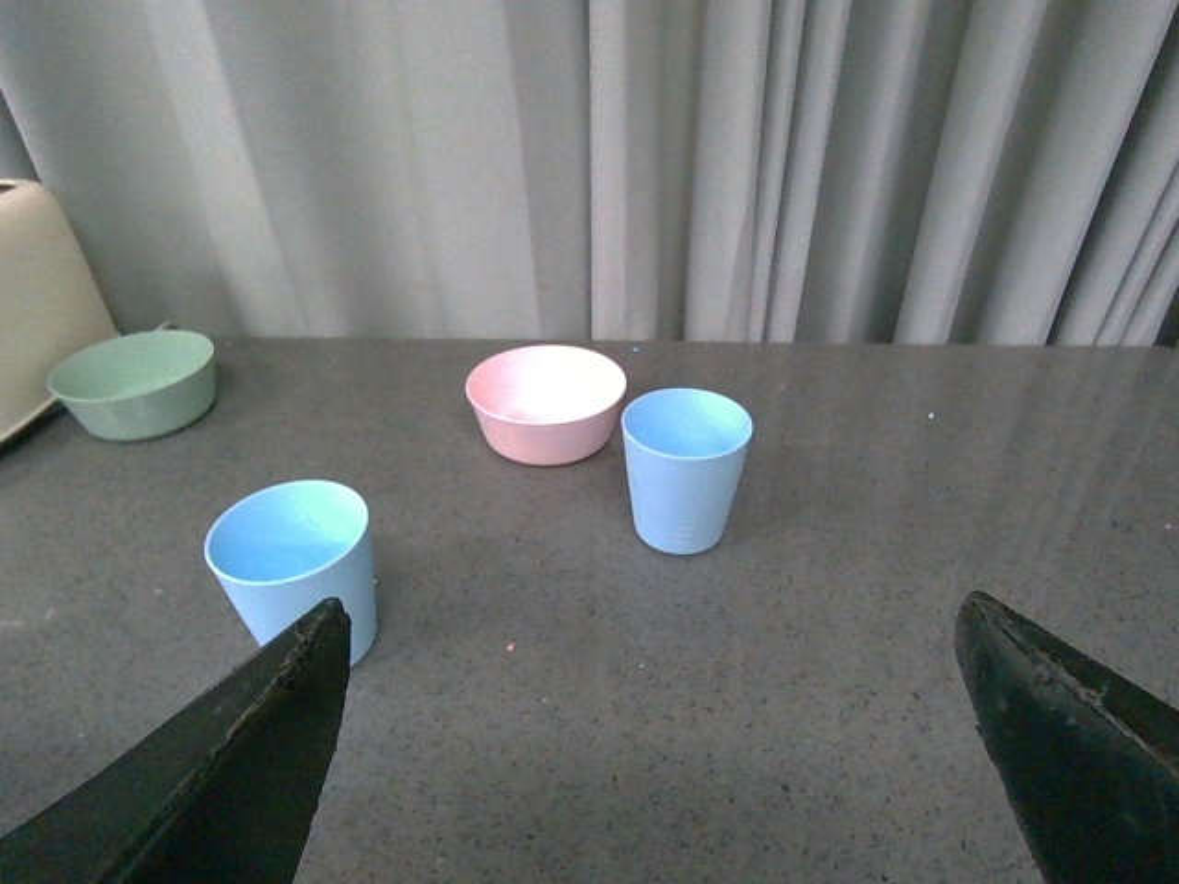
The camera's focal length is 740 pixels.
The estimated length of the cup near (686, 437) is 10.3 centimeters.
